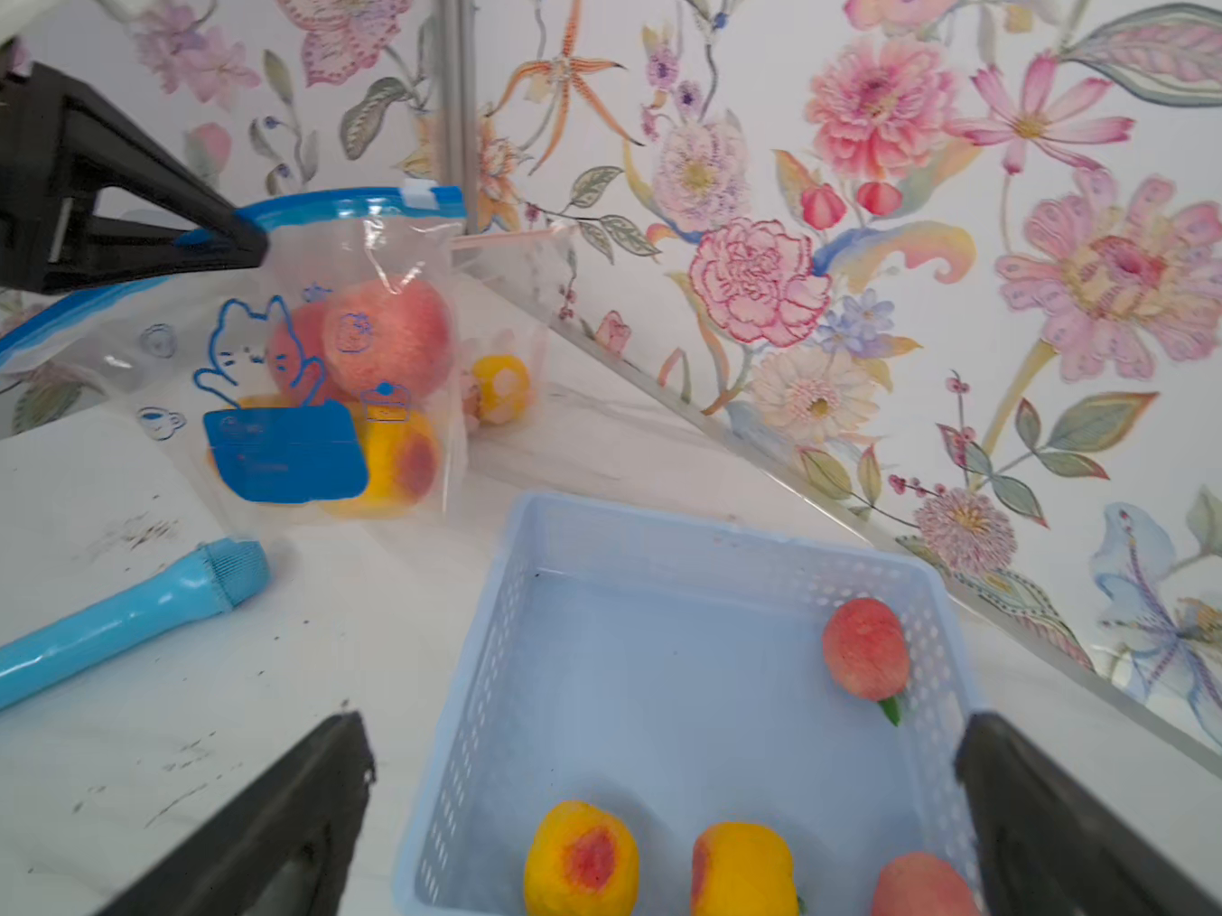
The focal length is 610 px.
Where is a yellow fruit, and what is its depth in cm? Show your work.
Pixel: (579, 877)
Edge pixels: (527, 856), (638, 873)
Size in the image = √((638 − 527)² + (873 − 856)²) = 112 px
Physical size ≈ 6.1 cm
Depth = focal length × physical size ÷ size in the image = 610 × 6.1 ÷ 112 = 33.2 cm
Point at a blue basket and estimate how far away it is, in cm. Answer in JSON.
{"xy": [645, 693], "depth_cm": 45.2}
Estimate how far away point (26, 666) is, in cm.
37.5
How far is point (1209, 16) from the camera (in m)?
0.374
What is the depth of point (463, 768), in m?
0.361
